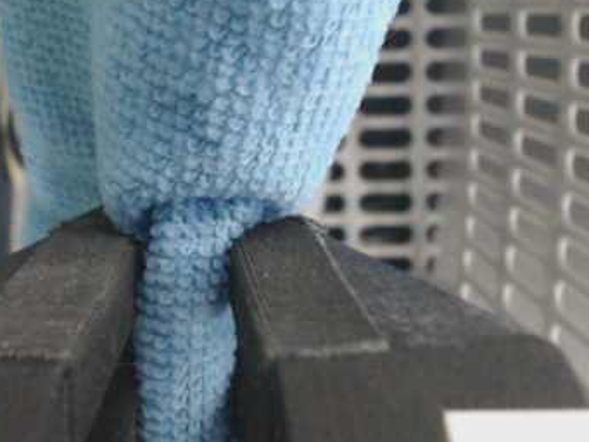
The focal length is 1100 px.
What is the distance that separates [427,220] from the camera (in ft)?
1.605

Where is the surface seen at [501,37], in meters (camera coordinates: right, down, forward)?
(0.079, -0.070, 0.422)

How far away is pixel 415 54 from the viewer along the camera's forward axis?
466 mm

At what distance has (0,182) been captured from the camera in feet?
1.123

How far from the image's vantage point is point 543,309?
0.395 metres

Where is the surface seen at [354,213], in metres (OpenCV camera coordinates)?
(0.026, -0.003, 0.486)

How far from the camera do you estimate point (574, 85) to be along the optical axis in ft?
1.201

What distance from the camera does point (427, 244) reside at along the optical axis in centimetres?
49.0

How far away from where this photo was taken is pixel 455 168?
47.8cm

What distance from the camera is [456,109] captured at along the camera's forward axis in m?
0.471

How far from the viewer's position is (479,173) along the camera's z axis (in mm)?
454

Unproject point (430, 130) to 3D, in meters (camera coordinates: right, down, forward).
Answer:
(0.060, -0.040, 0.491)
